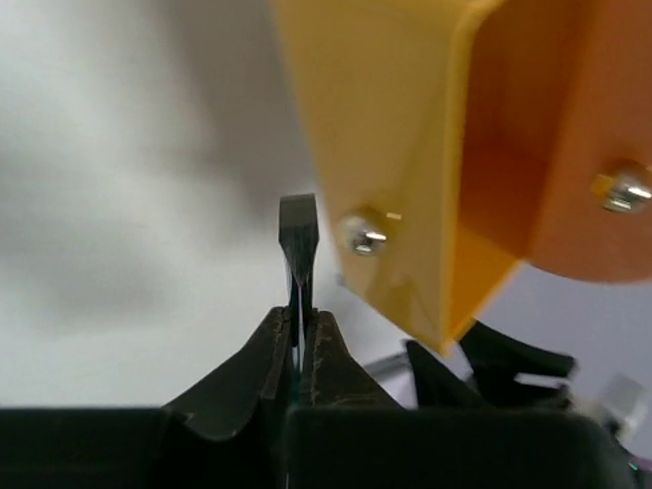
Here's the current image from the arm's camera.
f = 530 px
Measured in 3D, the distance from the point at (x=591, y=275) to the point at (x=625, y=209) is 0.068 m.
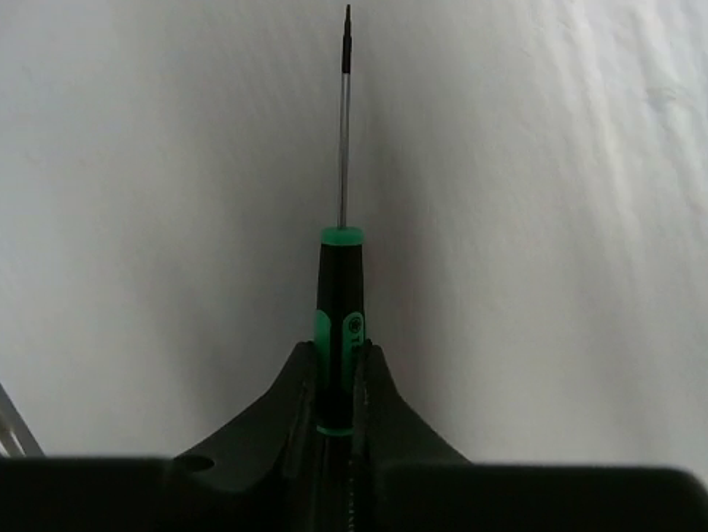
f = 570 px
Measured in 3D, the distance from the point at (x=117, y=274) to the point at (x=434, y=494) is 0.149 m.
